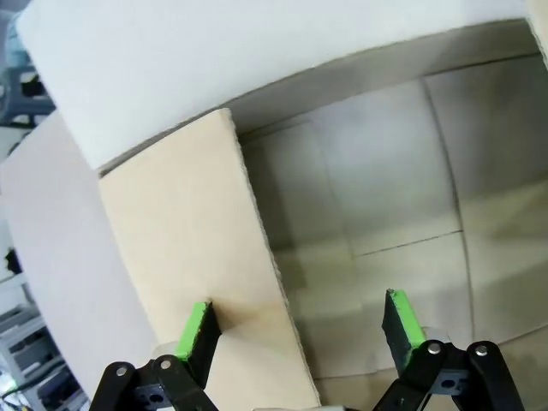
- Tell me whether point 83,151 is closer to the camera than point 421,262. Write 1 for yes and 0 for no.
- 1
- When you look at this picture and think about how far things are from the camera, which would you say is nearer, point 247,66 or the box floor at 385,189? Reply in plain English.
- Point 247,66, it seems.
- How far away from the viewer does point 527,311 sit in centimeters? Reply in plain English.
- Roughly 20.5 cm.
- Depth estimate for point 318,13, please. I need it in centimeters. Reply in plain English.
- 11.1 cm.
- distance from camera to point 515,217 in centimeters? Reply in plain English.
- 19.7 cm.
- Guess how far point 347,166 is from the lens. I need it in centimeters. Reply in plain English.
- Estimated at 23.3 cm.
